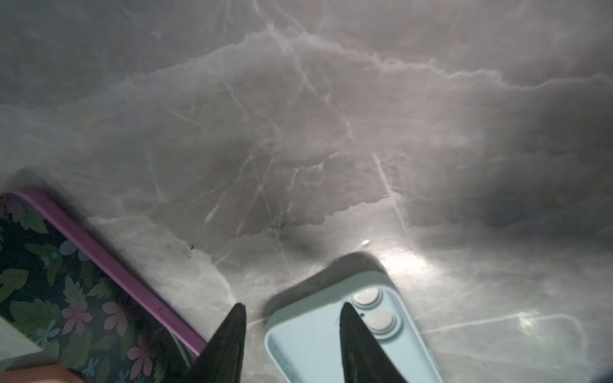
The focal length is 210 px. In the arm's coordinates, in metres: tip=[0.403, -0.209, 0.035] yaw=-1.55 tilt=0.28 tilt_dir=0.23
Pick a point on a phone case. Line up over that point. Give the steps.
Phone case: pixel (301, 339)
Where the gripper would land: (294, 286)
Offset right in the picture: about 0.003 m
Offset up in the picture: about -0.033 m
Picture right, in the arm's axes = (cos(yaw), sin(yaw)) = (cos(-1.55), sin(-1.55)) = (0.021, -1.000)
Picture up, in the arm's axes = (-sin(yaw), cos(yaw)) = (1.000, 0.021)
Move = offset right * picture right + offset up * picture up = 0.003 * (0.021, -1.000) + (-0.033) * (1.000, 0.021) = (-0.033, -0.004) m
New position = tip + move = (0.403, -0.209) + (-0.033, -0.004) = (0.370, -0.213) m
Distance to move = sqrt((-0.033)^2 + (-0.004)^2) = 0.033 m
Lined up before moving (within 0.02 m)? 0.033 >= 0.02, so no
